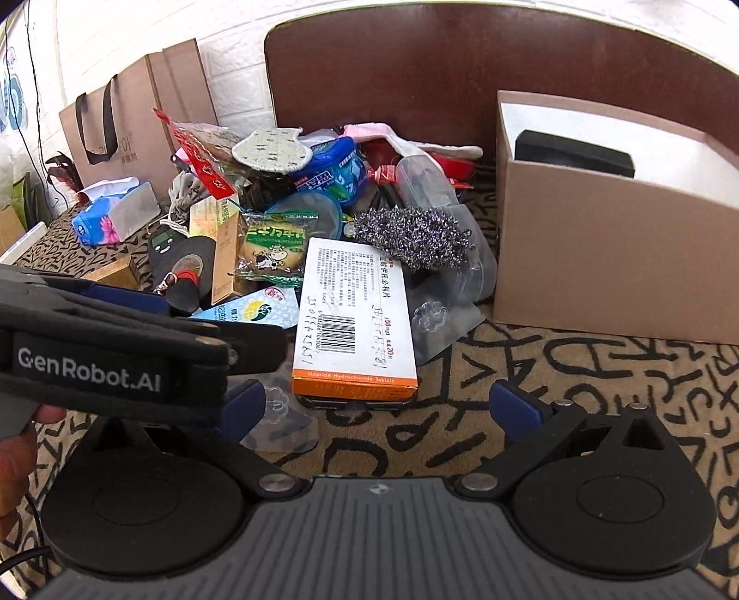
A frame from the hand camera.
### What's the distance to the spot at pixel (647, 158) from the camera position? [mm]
299 mm.

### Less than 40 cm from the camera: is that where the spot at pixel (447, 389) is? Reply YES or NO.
YES.

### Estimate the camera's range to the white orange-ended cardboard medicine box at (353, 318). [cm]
20.4 cm.

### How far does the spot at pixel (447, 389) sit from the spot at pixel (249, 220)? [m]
0.232 m.

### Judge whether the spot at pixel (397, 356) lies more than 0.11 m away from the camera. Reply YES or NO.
YES.

